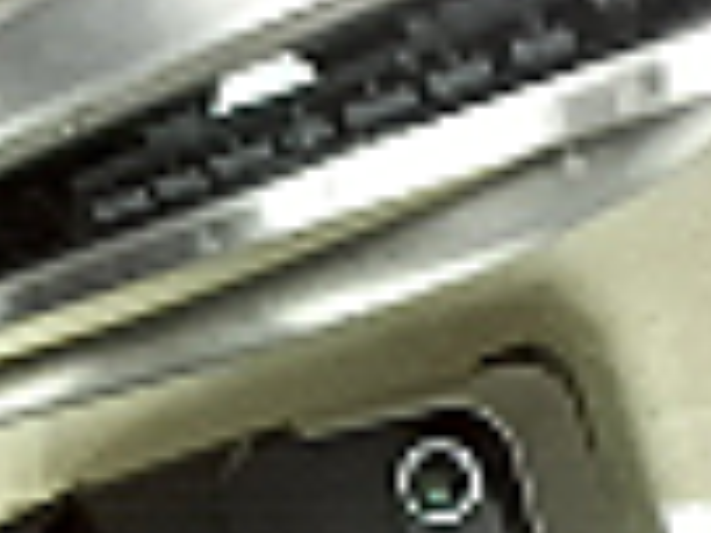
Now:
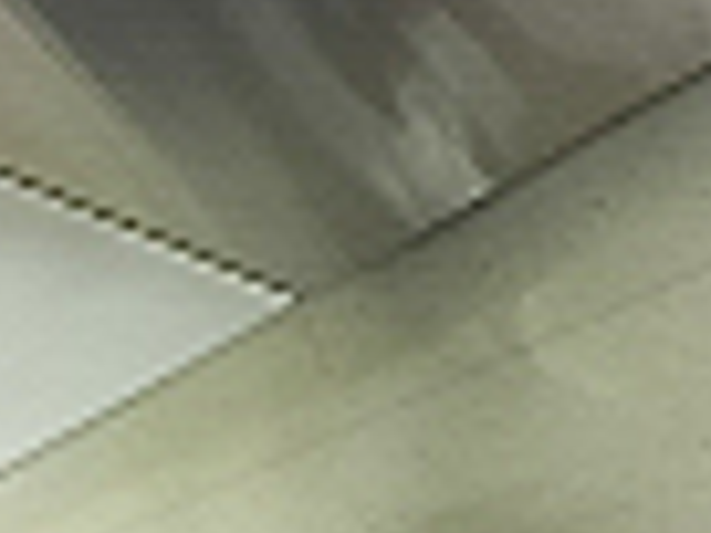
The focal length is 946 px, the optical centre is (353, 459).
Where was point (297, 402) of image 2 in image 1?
hidden
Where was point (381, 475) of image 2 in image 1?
hidden
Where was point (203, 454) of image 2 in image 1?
out of view
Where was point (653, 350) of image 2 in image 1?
hidden
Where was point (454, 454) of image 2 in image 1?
hidden
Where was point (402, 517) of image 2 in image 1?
hidden
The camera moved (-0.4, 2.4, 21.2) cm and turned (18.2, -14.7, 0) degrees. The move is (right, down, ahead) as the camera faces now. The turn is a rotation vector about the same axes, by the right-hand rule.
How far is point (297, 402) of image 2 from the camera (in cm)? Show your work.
Match in image 1: hidden, so can't triangulate
Estimated depth ≈ 96.2 cm
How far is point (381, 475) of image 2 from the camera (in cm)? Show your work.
Match in image 1: hidden, so can't triangulate
Estimated depth ≈ 88.6 cm
